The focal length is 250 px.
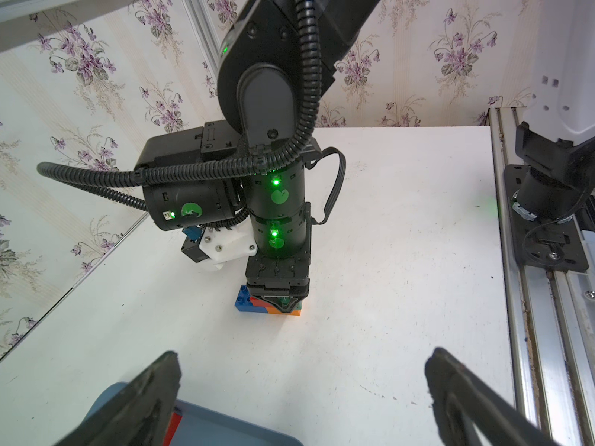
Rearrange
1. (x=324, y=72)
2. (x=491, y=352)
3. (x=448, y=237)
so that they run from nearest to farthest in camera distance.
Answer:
(x=324, y=72) < (x=491, y=352) < (x=448, y=237)

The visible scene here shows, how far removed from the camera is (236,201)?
19.9 centimetres

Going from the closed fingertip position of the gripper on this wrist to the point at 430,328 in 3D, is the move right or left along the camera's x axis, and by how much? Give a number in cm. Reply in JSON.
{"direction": "right", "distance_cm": 16.1}

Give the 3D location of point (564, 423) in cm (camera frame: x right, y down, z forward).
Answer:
(24.7, 17.3, 22.5)

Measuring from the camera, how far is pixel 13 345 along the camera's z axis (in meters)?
0.474

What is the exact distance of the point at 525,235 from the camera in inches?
13.33

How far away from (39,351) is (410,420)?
22.41 inches

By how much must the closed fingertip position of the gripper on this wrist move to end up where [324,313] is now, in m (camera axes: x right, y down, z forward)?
(0.035, 0.068, 0.253)

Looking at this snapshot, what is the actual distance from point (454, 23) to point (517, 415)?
26.53 inches

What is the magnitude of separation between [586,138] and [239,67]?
1.134ft

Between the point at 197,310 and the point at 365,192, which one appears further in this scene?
the point at 365,192

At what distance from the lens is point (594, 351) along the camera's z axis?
249mm

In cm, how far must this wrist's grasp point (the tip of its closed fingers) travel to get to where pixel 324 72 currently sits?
14.1

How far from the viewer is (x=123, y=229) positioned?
624mm

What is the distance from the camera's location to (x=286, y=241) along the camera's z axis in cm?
23.9

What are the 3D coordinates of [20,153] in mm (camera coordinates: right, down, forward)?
(-497, -118, 466)

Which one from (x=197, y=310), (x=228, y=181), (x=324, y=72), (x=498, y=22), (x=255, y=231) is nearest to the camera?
(x=324, y=72)

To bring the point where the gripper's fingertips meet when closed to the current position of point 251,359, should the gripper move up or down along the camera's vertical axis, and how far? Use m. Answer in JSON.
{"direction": "down", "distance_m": 0.119}

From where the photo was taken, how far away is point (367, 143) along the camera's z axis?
0.600 metres

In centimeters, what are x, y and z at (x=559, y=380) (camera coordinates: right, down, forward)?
(26.3, 14.8, 24.4)

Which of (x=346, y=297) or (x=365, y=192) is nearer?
(x=346, y=297)

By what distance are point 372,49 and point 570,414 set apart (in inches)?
26.59

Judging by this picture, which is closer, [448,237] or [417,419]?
[417,419]

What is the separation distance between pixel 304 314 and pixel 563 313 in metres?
0.306

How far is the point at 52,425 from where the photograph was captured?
1.129 feet

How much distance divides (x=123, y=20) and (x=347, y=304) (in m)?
0.740

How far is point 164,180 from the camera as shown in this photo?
0.178 metres
